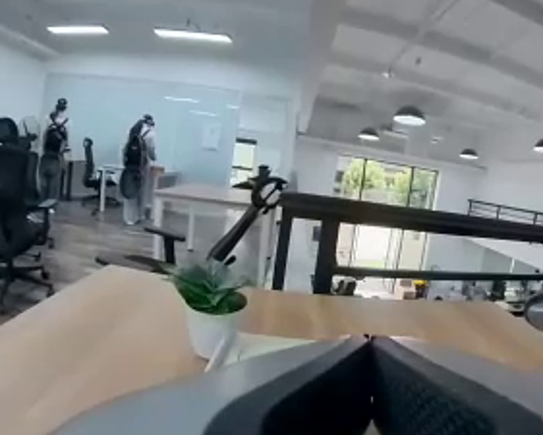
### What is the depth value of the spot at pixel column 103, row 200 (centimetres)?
490.1

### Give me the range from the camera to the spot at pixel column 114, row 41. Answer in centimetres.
507.5

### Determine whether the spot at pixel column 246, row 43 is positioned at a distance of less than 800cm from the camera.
Yep.

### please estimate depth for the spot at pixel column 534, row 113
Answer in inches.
177.6

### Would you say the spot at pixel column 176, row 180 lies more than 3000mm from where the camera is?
Yep.

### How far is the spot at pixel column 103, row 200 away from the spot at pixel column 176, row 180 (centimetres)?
127.1

